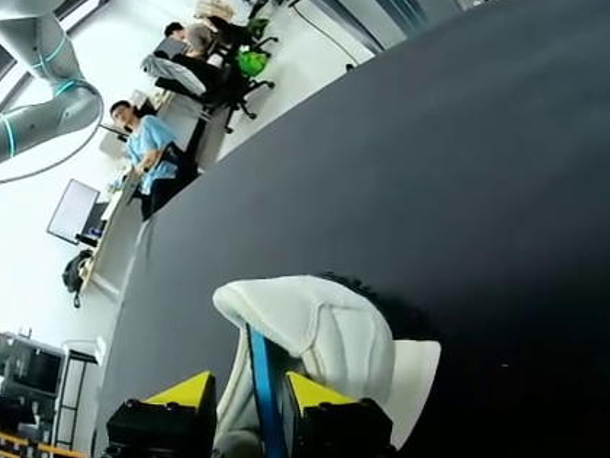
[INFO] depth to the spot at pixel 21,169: 201cm.
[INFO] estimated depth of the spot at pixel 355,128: 31cm.
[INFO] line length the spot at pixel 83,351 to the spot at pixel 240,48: 367cm.
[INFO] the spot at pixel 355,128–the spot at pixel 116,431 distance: 32cm.
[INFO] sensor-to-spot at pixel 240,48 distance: 313cm.
